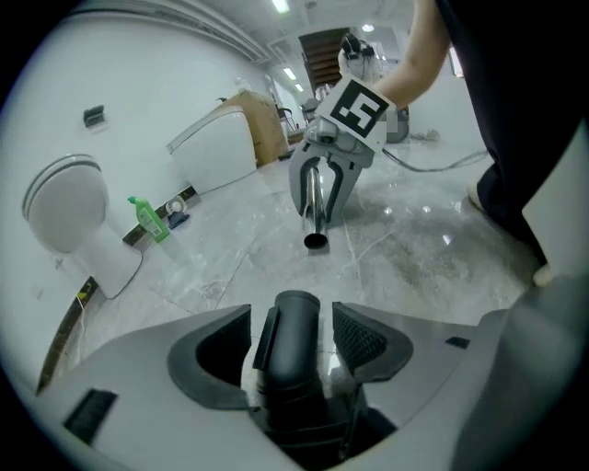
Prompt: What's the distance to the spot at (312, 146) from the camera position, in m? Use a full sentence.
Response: The z-distance from the camera to the spot at (312, 146) is 0.180 m.

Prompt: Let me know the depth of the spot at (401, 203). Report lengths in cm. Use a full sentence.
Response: The camera sees the spot at (401, 203) at a depth of 23.3 cm.

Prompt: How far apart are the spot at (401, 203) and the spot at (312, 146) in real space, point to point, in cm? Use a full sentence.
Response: The vector from the spot at (401, 203) to the spot at (312, 146) has a length of 20.5 cm.

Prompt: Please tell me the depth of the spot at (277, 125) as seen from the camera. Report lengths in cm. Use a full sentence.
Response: The spot at (277, 125) has a depth from the camera of 122.2 cm.

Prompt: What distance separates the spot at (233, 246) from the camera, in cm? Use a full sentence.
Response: The z-distance from the camera to the spot at (233, 246) is 27.1 cm.

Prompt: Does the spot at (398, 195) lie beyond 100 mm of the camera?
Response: Yes

